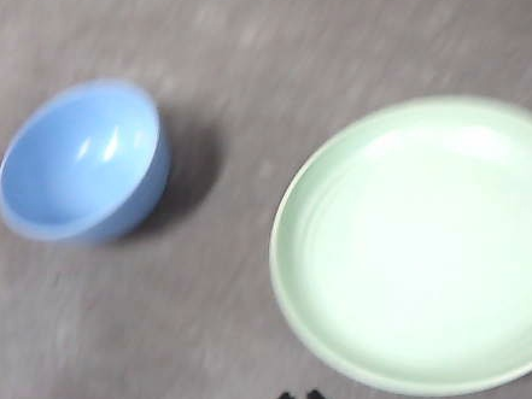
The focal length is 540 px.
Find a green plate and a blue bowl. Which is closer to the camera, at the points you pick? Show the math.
Green plate: pixel (445, 244), depth ≈ 34.8 cm
Blue bowl: pixel (85, 160), depth ≈ 45.6 cm
Compare the depths: 34.8 < 45.6
Answer: green plate
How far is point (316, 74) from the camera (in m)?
0.441
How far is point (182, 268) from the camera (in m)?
0.401
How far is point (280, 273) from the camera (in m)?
0.352
